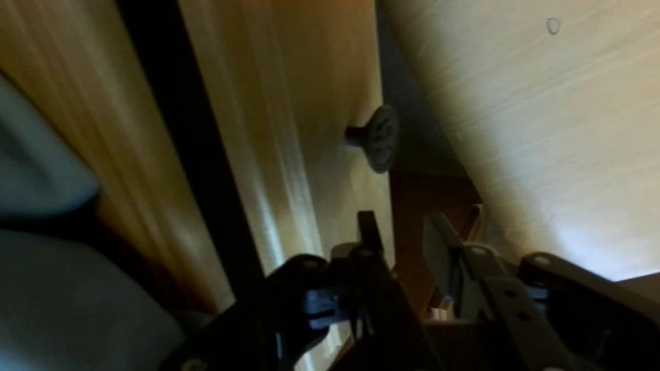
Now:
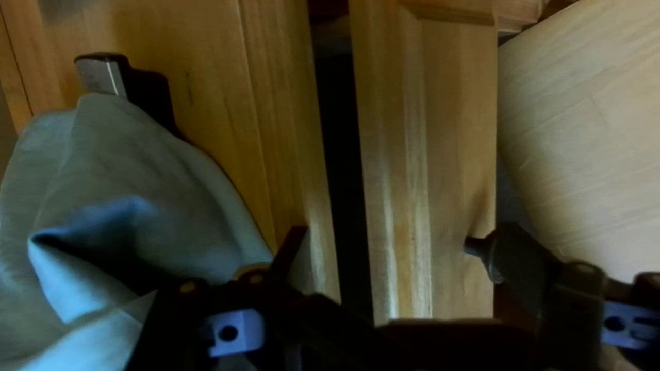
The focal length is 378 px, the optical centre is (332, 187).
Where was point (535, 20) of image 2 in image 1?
out of view
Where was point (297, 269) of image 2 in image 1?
on the gripper
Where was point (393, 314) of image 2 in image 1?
[269, 222]
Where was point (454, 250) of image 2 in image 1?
[332, 143]
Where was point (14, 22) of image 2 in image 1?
out of view
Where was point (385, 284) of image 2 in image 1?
[254, 191]
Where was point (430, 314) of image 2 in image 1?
[311, 215]
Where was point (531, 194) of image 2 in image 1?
[430, 81]
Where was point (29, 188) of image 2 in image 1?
out of view
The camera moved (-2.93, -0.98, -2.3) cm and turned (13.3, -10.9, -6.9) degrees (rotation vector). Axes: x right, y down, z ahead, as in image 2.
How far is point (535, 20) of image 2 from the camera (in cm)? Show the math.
Match in image 1: out of view, so can't triangulate
Estimated depth ≈ 36.4 cm
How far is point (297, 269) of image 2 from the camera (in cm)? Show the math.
Match in image 1: it moves with the camera, so can't triangulate
Estimated depth ≈ 13.1 cm
